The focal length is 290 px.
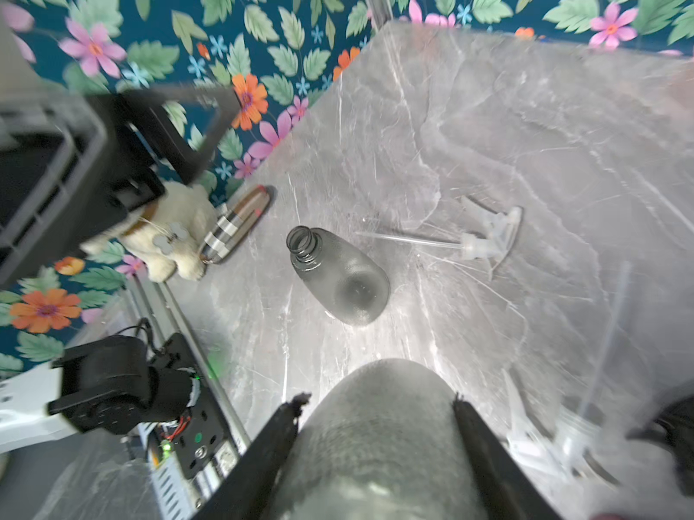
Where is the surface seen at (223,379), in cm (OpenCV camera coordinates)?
(-17.6, 16.1, 43.8)

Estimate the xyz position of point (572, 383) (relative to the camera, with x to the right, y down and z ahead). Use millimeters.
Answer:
(216, 111, 267)

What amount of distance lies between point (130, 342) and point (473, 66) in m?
0.639

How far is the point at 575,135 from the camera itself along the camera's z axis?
363 mm

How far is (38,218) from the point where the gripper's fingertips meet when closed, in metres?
0.158

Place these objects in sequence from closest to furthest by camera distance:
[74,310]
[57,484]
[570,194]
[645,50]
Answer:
1. [570,194]
2. [645,50]
3. [57,484]
4. [74,310]

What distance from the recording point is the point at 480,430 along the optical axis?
0.242 ft

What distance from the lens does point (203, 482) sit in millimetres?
379

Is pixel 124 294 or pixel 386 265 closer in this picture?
pixel 386 265

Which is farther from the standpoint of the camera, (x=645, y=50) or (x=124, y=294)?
(x=124, y=294)

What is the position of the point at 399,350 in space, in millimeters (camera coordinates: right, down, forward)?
(65, 101, 349)

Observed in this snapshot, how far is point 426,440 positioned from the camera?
0.072 metres

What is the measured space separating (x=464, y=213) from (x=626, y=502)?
0.298 metres

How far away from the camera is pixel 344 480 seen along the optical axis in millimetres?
64

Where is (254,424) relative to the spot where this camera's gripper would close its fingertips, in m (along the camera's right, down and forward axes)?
(-0.125, 0.149, 0.293)

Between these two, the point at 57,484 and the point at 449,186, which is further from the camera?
the point at 57,484

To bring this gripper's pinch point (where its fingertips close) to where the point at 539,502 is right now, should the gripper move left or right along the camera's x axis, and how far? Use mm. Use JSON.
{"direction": "right", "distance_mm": 30}

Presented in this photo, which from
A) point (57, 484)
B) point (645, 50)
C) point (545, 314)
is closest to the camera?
point (545, 314)

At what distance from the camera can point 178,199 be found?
1.706 ft

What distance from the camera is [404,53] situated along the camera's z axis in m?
0.583

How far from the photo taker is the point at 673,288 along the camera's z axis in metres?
0.261

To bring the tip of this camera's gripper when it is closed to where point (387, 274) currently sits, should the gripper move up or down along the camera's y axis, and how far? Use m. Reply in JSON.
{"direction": "up", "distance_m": 0.031}

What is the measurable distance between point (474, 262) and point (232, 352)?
0.366 meters

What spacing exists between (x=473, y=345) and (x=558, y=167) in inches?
9.50

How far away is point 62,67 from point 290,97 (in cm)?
36.3

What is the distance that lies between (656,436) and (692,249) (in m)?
0.174

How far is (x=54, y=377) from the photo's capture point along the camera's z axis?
31.8 cm
